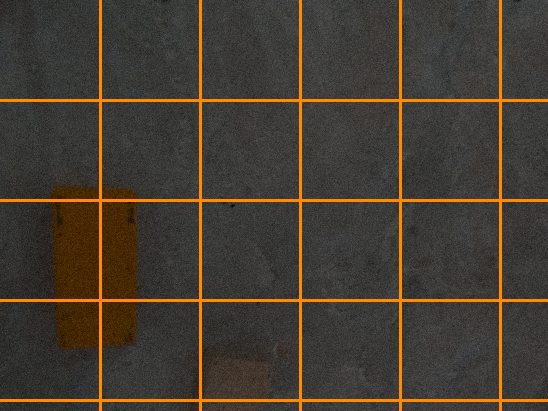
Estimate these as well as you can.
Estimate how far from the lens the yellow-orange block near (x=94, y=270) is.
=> The yellow-orange block near (x=94, y=270) sits about 20.6 cm away.
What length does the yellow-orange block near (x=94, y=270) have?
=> My estimate is 5.8 cm.
